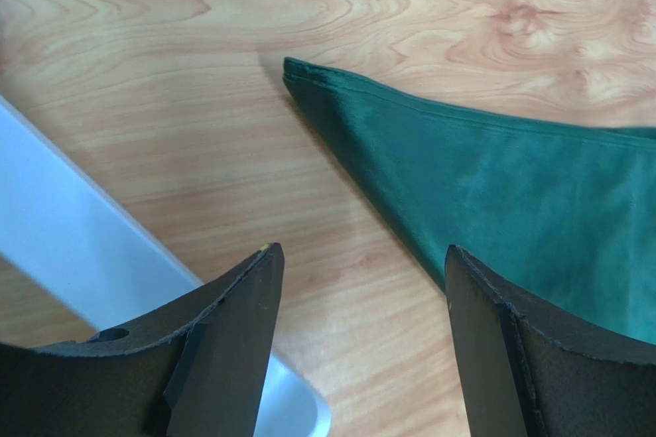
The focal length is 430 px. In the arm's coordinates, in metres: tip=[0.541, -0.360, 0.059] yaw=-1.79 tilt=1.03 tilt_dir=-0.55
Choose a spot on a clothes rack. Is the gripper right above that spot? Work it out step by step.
Clothes rack: at (34, 209)
Where the gripper would land: (318, 252)
Error right in the image ≈ -0.096 m
Error up in the image ≈ 0.013 m
Image right, in the arm's axes = (cos(yaw), sin(yaw)) = (cos(-1.79), sin(-1.79)) = (-0.217, -0.976)
Image up, in the arm's axes = (-sin(yaw), cos(yaw)) = (0.976, -0.217)
Move = error right * image right + error up * image up = -0.096 * (-0.217, -0.976) + 0.013 * (0.976, -0.217) = (0.034, 0.091) m
Target = tip + move = (0.541, -0.360) + (0.034, 0.091) = (0.575, -0.269) m
Length of the move = sqrt(0.034^2 + 0.091^2) = 0.097 m
Lined up (within 0.02 m)? 0.097 >= 0.02, so no
